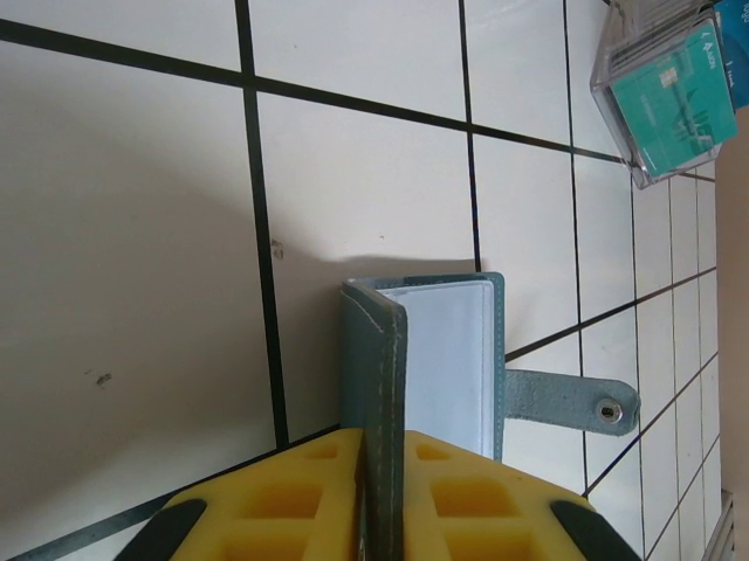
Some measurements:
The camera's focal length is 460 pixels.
Quick sanity check: is the teal credit card closer than 0.1m to the end effector tips?
No

